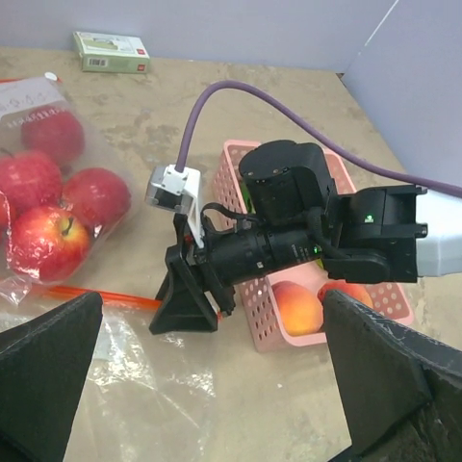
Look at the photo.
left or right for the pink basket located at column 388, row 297 Right, judging by the image.
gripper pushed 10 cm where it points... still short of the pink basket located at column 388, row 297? yes
